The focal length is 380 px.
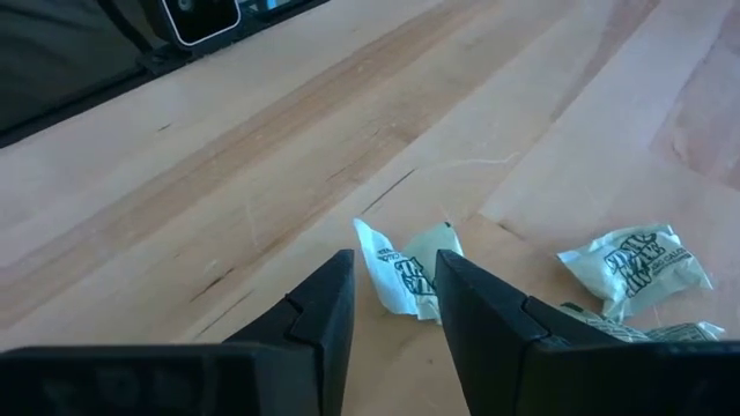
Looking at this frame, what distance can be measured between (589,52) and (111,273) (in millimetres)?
290

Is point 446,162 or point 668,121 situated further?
point 668,121

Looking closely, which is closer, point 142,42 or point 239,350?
point 239,350

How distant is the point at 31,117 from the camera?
0.19 meters

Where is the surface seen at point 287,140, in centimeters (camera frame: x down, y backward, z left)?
(-3.2, -18.3, 3.9)

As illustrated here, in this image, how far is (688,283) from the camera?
12.9cm

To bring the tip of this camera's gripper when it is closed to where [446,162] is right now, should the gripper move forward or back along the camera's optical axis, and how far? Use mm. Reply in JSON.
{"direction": "forward", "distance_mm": 67}

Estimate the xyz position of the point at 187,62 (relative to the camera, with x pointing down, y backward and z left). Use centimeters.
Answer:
(-8.5, -22.2, 10.6)

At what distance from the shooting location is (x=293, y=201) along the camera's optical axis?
15.9 cm

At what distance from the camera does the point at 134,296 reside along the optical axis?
0.13 metres

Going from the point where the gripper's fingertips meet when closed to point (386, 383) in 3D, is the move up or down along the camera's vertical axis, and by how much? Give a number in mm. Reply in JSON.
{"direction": "down", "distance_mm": 36}

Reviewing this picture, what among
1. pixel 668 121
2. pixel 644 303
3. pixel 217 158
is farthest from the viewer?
pixel 668 121

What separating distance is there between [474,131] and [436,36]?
0.322ft

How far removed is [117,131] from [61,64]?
8.5cm

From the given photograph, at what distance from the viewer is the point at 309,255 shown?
14.2 cm

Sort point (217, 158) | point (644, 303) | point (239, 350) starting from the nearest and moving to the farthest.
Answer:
point (239, 350) → point (644, 303) → point (217, 158)

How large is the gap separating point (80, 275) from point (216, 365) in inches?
5.25

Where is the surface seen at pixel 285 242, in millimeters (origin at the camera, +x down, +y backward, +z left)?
(14, -146, 32)

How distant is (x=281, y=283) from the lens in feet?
0.44

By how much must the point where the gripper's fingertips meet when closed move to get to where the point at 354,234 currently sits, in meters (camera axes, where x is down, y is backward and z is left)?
(-0.008, -0.040, 0.016)

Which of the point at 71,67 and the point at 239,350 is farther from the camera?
the point at 71,67

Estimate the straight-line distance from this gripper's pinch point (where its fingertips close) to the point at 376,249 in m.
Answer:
0.01

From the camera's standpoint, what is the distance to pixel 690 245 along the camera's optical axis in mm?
150

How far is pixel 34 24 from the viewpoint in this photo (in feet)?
0.88

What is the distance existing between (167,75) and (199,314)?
0.505 feet

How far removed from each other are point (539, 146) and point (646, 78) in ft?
0.35

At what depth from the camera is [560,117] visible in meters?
0.20
